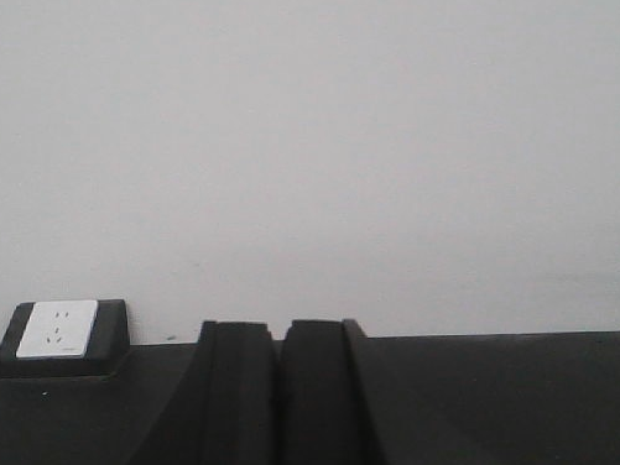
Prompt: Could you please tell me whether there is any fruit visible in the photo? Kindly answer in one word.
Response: No

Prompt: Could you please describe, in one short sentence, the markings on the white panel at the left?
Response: The white panel has a few small dark slots or holes on it.

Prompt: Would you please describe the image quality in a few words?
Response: Dim, slightly soft and grainy

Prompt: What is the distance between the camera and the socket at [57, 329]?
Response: Roughly 78.9 centimetres.

